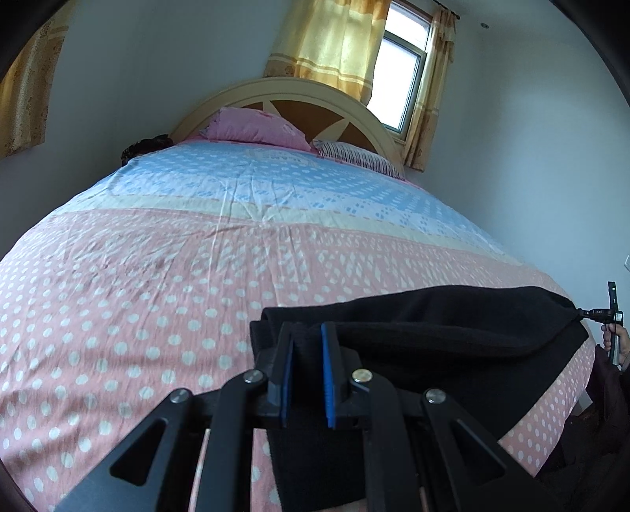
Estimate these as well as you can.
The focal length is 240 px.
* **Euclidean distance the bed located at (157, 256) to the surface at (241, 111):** 132.0 centimeters
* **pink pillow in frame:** Yes
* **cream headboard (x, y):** (299, 89)
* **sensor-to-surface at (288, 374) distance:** 7.8 centimeters
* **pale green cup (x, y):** Can't see any pale green cup
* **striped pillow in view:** Yes
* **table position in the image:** Table not visible
